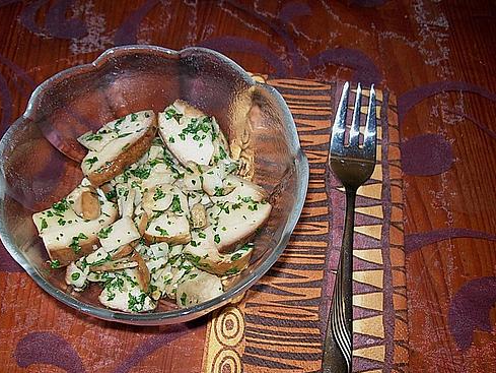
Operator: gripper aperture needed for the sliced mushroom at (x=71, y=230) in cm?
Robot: 2.9 cm
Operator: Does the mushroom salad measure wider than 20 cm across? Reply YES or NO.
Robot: NO
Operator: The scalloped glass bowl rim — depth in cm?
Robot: 43.6 cm
